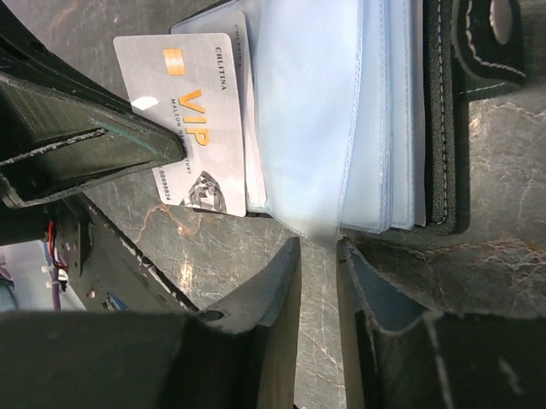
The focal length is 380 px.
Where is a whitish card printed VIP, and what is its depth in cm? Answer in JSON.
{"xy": [176, 66], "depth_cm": 16.4}
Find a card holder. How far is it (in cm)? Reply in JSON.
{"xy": [471, 20], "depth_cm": 7.1}
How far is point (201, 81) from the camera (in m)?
0.167
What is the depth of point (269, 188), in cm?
16.6
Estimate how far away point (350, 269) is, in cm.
10.7
